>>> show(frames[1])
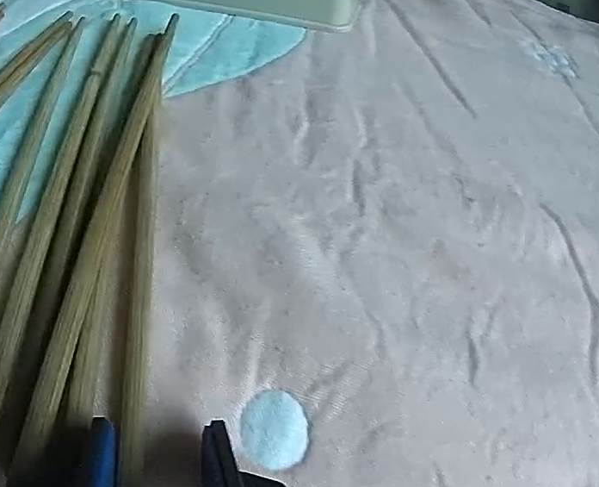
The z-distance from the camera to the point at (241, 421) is 13.1 centimeters.
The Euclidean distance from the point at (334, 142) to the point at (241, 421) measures 12.3 centimeters.
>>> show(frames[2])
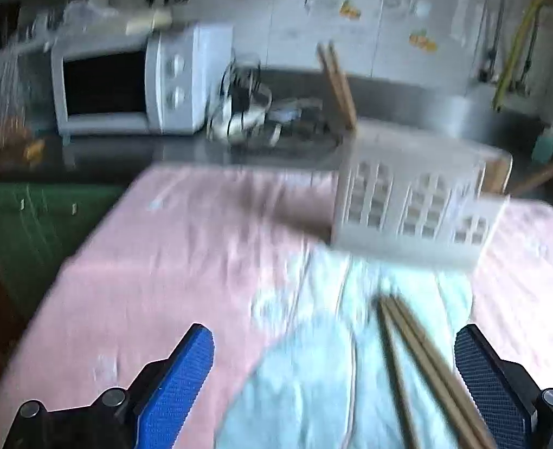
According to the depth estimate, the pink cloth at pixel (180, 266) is 35.5 centimeters from the camera.
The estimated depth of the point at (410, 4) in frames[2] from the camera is 79.1 centimeters.
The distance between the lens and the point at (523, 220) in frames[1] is 20.3 centimeters.
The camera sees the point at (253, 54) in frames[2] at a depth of 94.4 centimeters.
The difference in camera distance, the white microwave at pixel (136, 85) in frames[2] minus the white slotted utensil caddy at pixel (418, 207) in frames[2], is 35.1 centimeters.
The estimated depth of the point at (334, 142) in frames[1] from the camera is 21.3 centimeters.
